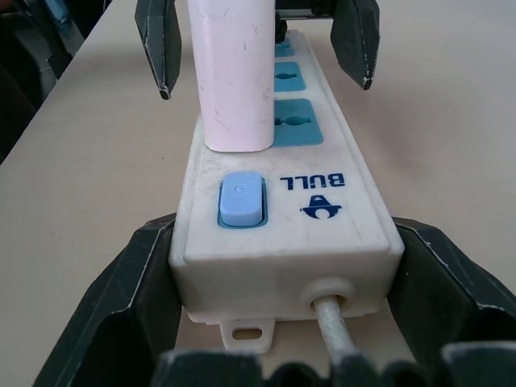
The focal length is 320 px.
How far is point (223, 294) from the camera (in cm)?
7.7
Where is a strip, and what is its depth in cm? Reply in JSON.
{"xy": [281, 217], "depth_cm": 7.9}
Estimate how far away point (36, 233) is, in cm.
12.8
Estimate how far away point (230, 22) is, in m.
0.077
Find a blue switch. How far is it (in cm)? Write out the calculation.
Location: (240, 198)
Edges: (219, 199), (264, 199)
Apparent span = 264 - 219 = 45 px
True span ~ 1.1 cm
Distance = focal length * true span / apparent span = 320 * 1.1 / 45 = 7.8 cm
